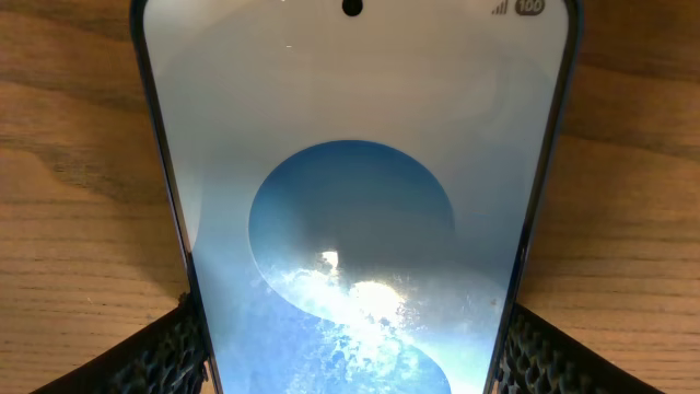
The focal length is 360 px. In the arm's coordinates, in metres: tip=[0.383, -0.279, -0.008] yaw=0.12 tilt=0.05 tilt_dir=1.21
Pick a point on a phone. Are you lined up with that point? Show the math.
Phone: pixel (356, 116)
Spot straight below the gripper: (348, 323)
Gap right in the picture ≈ 0.001 m
Gap up in the picture ≈ 0.056 m
Picture right, in the arm's axes = (cos(yaw), sin(yaw)) = (cos(0.12), sin(0.12)) = (0.993, 0.120)
Picture up, in the arm's axes = (-sin(yaw), cos(yaw)) = (-0.120, 0.993)
Move = gap right * picture right + gap up * picture up = 0.001 * (0.993, 0.120) + 0.056 * (-0.120, 0.993) = (-0.006, 0.056) m
New position = tip + move = (0.383, -0.279) + (-0.006, 0.056) = (0.377, -0.223) m
Length of the move = sqrt((-0.006)^2 + 0.056^2) = 0.056 m
Lined up (within 0.02 m)? 0.056 >= 0.02, so no
